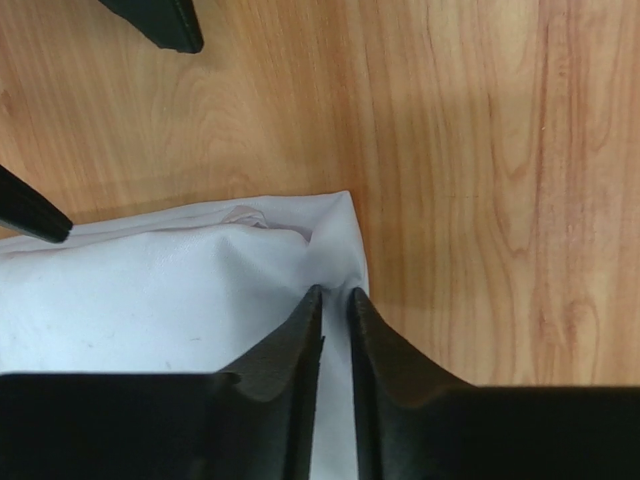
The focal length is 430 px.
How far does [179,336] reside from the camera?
0.164 m

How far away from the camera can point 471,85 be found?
0.120m

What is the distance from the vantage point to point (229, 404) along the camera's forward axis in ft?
0.128

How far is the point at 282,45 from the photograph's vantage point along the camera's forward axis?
0.134 metres

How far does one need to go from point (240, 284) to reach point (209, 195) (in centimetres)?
3.6

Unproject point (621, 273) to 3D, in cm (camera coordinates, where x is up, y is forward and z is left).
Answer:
(-1.0, 12.4, -8.9)

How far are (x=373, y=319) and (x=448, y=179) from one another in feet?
0.165

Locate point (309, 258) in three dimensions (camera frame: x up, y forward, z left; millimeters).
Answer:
(-6, 138, 3)

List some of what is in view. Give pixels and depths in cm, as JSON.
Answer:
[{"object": "white shirt", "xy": [127, 300], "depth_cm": 16.6}]

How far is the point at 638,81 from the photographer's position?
4.23 inches

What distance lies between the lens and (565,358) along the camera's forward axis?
137mm

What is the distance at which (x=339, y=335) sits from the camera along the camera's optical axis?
142 mm

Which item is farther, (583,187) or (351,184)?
(351,184)

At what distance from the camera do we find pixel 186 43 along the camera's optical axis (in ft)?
0.400

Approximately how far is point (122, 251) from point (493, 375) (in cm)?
14.0

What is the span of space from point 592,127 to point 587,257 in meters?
0.038

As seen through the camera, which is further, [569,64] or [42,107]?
[42,107]

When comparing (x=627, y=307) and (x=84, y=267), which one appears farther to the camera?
(x=84, y=267)
